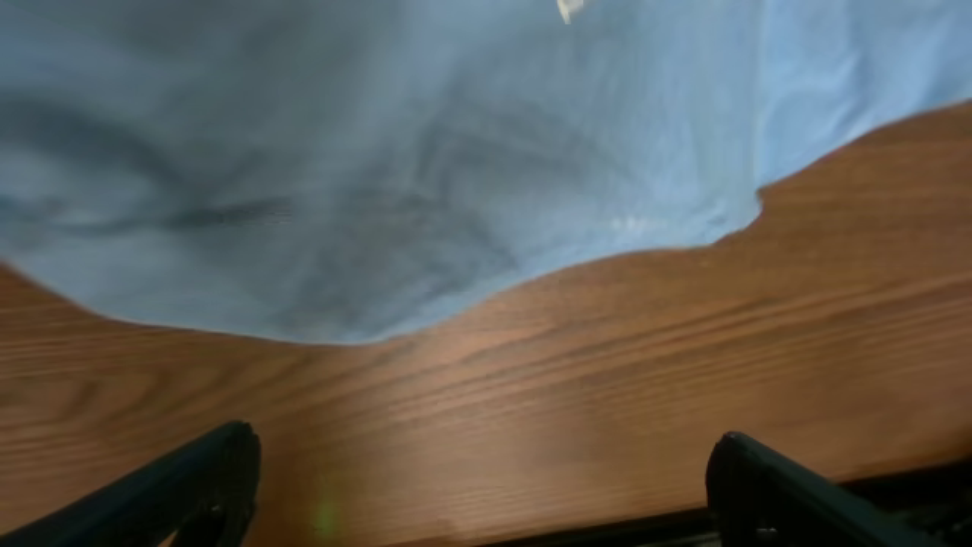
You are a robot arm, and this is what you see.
Looking at the gripper, is the blue fabric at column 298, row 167 off to its left or its right?
left
Quick one: depth of the blue fabric in inches? Roughly is fine. Spell it out.
seven inches
In the image seen by the wrist camera, must the arm shift upward or downward to aim at the blue fabric?
up
